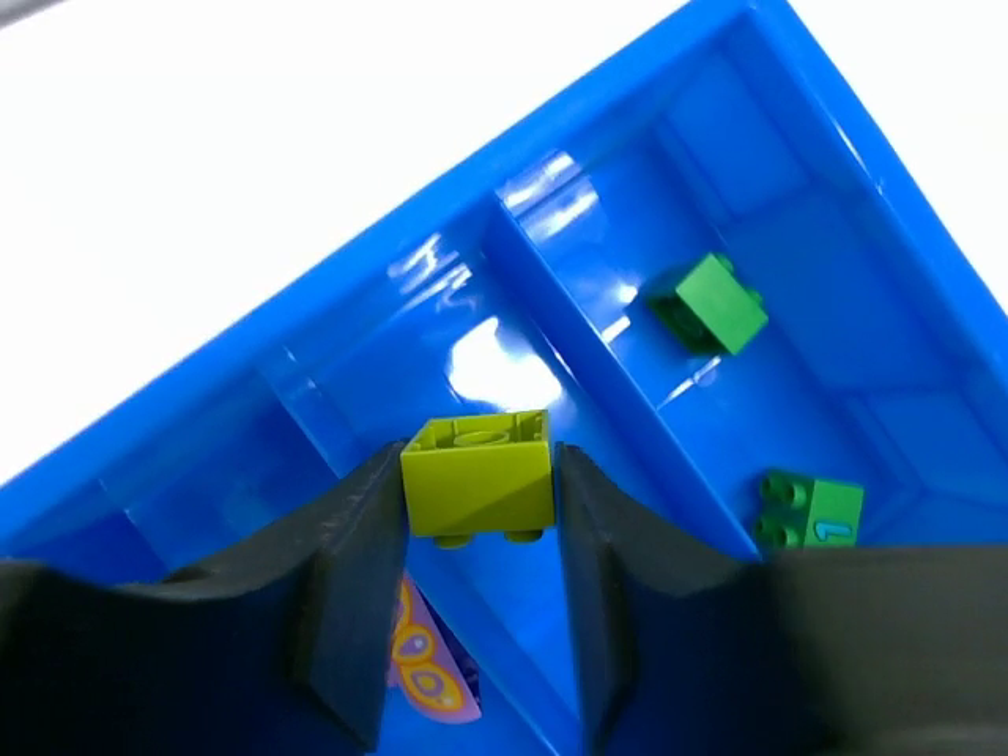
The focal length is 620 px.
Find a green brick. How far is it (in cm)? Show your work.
Location: (810, 512)
Edge pixels: (765, 507), (858, 522)
Size in pixels = √((858 − 765)² + (522 − 507)²) = 94 px
Real size ≈ 3.2 cm
Depth = focal length × real size ÷ size in pixels = 620 × 3.2 ÷ 94 = 21.1 cm
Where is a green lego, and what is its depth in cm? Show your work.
Location: (478, 473)
Edge pixels: (404, 486), (550, 474)
Size in pixels = √((550 − 404)² + (486 − 474)²) = 146 px
Real size ≈ 3.1 cm
Depth = focal length × real size ÷ size in pixels = 620 × 3.1 ÷ 146 = 13.2 cm
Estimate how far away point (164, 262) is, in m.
0.222
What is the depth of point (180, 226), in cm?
22.3
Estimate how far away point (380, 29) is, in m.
0.232
